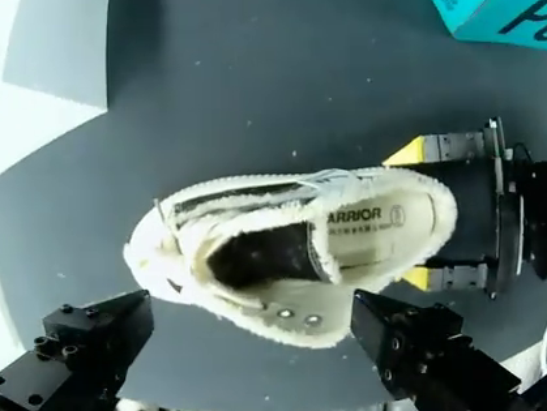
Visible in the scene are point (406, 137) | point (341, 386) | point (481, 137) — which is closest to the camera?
point (481, 137)

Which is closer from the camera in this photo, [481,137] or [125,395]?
[481,137]

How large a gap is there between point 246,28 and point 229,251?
8.15 inches

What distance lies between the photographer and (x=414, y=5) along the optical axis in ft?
0.657

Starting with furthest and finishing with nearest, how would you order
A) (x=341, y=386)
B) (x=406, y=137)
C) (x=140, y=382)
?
(x=140, y=382) > (x=341, y=386) > (x=406, y=137)

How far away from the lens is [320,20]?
0.216m

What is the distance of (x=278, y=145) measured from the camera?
23.2 centimetres

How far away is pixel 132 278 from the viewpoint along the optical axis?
10.36 inches

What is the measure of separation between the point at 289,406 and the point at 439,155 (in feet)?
0.969

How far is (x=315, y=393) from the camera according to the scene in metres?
0.250

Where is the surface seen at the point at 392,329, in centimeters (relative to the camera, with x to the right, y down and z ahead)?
(3.6, 3.7, 7.1)

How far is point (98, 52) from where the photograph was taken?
0.231 m

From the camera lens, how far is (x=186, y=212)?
19.4 centimetres

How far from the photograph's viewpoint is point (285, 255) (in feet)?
0.528

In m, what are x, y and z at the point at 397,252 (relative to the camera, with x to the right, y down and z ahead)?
(0.095, 0.036, 0.195)

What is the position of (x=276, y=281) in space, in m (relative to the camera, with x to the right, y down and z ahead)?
(0.002, 0.049, 0.174)

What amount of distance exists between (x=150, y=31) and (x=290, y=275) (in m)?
0.282

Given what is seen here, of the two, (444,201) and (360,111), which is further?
(360,111)

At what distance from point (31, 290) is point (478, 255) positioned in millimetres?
597

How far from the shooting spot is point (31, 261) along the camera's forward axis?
0.290 metres

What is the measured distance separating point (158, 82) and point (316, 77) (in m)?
0.155

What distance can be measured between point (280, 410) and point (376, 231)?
0.236 m

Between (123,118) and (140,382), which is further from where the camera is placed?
(140,382)
